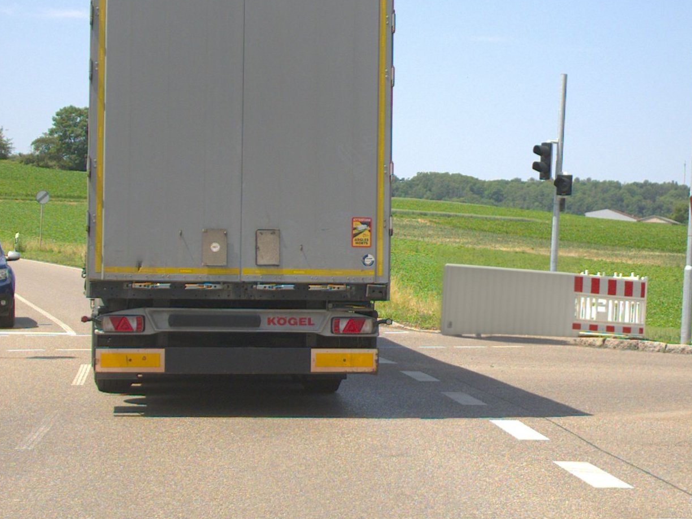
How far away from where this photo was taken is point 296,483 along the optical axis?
40.4ft

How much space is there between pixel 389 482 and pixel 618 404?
672 cm

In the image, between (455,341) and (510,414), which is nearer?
(510,414)

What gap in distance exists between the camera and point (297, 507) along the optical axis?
442 inches

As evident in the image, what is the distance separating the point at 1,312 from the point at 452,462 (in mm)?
17989

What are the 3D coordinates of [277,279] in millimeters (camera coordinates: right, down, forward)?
(-557, 160, 15632)

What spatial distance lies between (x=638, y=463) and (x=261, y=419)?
3860 mm

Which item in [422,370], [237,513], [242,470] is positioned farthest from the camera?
[422,370]

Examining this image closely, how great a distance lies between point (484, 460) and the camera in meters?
13.7

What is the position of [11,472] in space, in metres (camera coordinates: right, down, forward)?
(-2.19, 1.38, 12.69)

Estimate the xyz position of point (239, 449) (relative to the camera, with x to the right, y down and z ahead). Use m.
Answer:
(-0.79, 1.39, 14.28)

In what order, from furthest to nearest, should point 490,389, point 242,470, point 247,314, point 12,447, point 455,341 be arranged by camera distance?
point 455,341 > point 490,389 > point 247,314 > point 12,447 > point 242,470

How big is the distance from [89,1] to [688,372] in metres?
11.2

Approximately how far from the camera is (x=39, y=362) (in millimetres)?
23267

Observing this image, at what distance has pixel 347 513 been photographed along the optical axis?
11010mm

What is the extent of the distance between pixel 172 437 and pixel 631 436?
3.68 m

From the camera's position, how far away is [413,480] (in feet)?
40.8

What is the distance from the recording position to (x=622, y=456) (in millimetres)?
14266

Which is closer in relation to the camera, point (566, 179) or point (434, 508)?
point (434, 508)

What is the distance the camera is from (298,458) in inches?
541

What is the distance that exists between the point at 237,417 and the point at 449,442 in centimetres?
228

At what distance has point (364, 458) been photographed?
1376 centimetres
